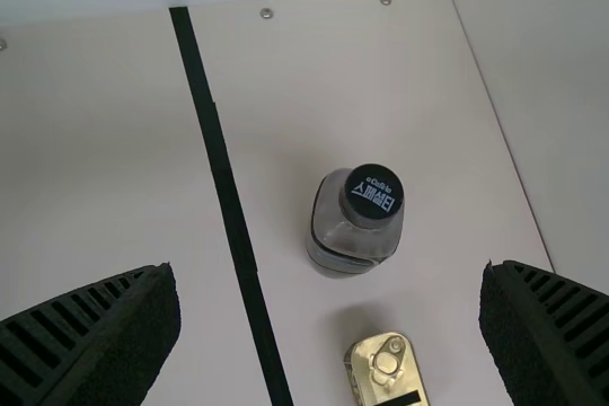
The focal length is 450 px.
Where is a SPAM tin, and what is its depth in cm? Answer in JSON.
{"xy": [394, 399], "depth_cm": 36.9}
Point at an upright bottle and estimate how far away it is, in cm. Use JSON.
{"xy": [355, 226], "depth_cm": 29.0}
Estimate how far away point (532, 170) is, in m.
0.478
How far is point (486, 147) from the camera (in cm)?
49.6
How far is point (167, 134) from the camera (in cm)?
42.7
